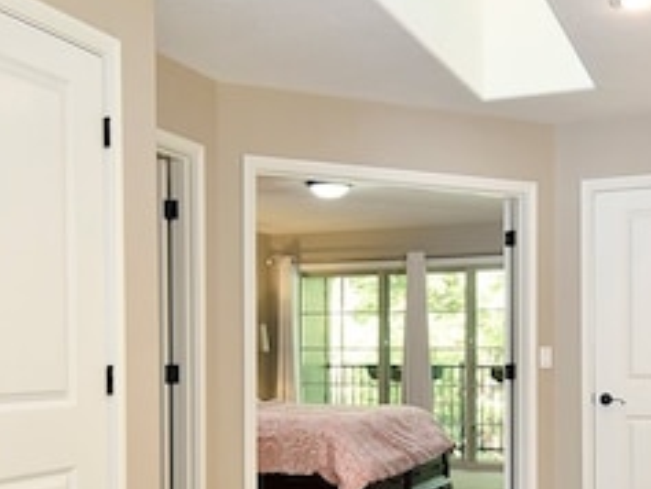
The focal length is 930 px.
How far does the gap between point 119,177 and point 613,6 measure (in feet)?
6.14

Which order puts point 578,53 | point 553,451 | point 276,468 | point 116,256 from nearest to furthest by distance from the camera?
1. point 116,256
2. point 578,53
3. point 553,451
4. point 276,468

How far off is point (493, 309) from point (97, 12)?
654 centimetres

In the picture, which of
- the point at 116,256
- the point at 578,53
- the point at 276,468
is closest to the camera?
the point at 116,256

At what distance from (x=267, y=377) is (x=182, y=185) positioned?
5648 mm

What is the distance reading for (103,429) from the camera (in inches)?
106

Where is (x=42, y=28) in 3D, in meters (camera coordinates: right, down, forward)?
(-0.75, -0.56, 2.61)

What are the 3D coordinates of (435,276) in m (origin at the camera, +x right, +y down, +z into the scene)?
(1.08, 0.33, 9.03)

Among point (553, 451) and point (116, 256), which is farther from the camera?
point (553, 451)

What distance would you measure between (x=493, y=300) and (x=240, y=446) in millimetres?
5016

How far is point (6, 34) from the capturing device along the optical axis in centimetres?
248

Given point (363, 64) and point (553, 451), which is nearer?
point (363, 64)

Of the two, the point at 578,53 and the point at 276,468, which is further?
the point at 276,468

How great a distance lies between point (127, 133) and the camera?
2.89 m

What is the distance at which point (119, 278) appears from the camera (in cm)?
278

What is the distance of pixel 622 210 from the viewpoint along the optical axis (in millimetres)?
4890

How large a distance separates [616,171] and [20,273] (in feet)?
11.2

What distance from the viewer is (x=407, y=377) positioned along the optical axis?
8.92 metres

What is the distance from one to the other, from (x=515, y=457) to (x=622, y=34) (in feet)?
7.51

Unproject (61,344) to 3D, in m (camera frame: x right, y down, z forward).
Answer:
(-0.72, 0.28, 2.58)

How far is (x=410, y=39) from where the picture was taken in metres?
3.70

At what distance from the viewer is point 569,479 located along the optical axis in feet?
15.8

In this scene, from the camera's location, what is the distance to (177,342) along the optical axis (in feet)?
13.5
